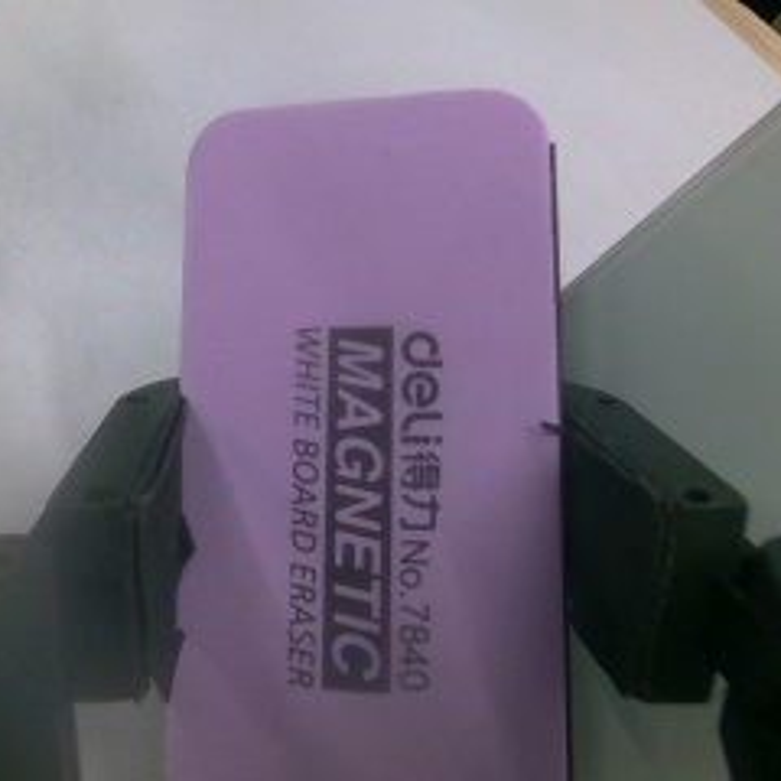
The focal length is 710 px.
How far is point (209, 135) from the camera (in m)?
0.09
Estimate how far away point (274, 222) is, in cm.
8.6
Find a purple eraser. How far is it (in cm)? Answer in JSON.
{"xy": [372, 584], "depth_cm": 7.7}
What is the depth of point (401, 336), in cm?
8.1
